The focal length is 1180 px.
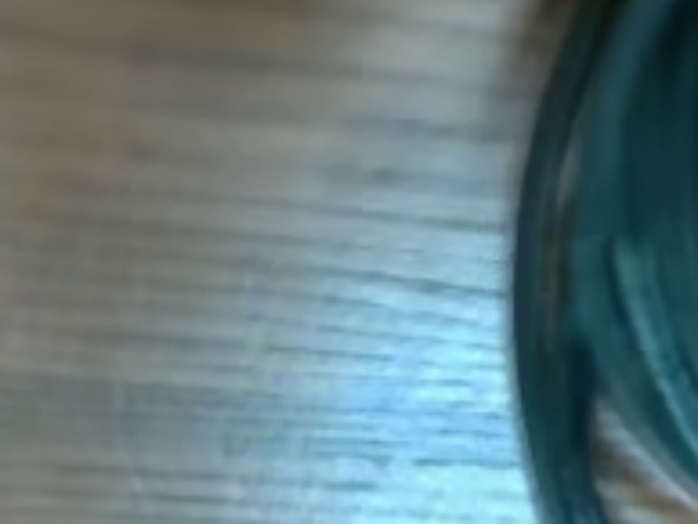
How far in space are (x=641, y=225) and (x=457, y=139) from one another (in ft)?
0.072

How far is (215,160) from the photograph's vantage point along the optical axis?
0.129 metres

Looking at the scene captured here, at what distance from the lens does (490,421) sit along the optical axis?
14.3cm

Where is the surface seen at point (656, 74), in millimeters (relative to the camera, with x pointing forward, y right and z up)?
(118, 31, 19)

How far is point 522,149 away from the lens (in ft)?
0.408

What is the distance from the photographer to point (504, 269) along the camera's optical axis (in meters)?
0.132

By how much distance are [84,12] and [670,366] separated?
7.4 centimetres

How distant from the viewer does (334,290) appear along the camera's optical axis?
0.444 ft

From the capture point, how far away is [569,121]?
0.400ft

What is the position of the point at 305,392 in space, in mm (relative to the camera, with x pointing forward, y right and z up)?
(143, -5, -16)

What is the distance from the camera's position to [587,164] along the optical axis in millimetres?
123

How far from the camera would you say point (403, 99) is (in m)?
0.123

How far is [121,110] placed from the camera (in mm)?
127

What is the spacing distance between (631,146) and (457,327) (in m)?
0.030

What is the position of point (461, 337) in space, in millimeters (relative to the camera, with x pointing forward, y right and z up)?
(137, 13, -9)

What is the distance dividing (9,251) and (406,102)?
0.048 m

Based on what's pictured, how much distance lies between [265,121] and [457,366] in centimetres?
3.7
